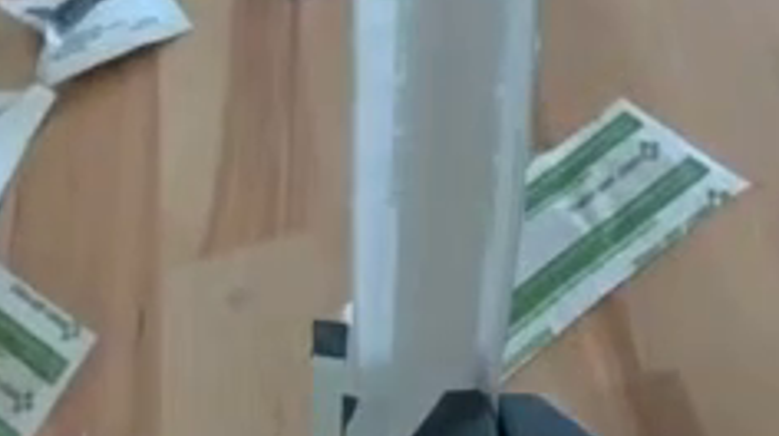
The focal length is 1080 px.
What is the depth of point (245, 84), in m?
0.302
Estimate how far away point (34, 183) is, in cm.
29.9
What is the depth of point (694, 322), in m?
0.221
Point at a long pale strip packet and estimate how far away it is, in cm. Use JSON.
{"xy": [443, 143], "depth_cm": 11.5}
